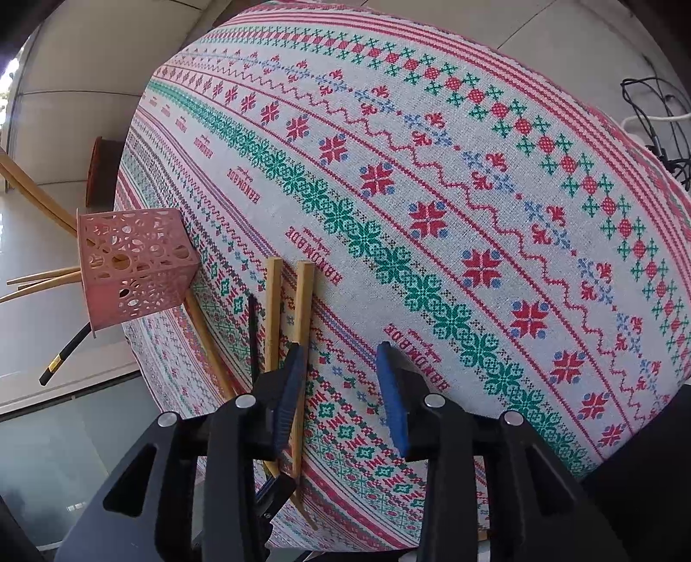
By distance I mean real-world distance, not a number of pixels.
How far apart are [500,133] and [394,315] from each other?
0.293 feet

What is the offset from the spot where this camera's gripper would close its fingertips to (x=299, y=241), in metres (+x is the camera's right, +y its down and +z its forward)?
(-0.023, -0.060, 0.006)

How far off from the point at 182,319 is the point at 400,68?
0.272 metres

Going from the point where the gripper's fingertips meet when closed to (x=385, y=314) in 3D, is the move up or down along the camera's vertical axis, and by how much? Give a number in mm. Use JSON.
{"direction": "up", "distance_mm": 24}

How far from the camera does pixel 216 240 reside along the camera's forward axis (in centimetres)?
17.5

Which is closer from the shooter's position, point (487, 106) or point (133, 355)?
point (487, 106)

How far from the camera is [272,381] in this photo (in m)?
0.092

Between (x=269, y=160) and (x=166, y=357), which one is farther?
(x=166, y=357)

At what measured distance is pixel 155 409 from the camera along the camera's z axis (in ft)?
1.338

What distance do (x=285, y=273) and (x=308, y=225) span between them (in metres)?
0.031

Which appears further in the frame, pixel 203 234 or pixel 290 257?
pixel 203 234

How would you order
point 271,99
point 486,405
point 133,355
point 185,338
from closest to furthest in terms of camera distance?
point 486,405 → point 271,99 → point 185,338 → point 133,355

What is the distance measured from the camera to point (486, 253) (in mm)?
89

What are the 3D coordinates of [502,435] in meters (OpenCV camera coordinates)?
(0.050, 0.046, 0.062)

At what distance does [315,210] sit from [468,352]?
0.095m

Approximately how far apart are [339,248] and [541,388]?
4.41 inches

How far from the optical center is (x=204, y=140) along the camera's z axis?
172 mm

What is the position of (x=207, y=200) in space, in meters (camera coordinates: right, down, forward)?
(-0.102, -0.065, 0.177)

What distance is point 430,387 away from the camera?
11.1 cm

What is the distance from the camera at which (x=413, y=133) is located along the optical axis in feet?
0.311

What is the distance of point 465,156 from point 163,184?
0.924 ft

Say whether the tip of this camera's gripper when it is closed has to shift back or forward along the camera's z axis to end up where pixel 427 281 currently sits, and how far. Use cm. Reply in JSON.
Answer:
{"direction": "back", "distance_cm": 2.4}

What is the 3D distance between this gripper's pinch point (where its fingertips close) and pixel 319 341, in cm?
1.8

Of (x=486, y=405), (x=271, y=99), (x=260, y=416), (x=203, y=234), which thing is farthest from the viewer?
(x=203, y=234)

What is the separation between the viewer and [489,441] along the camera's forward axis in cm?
6.5

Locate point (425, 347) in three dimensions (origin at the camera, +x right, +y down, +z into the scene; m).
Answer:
(0.036, 0.027, 0.110)

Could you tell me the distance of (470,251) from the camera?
9.3 cm
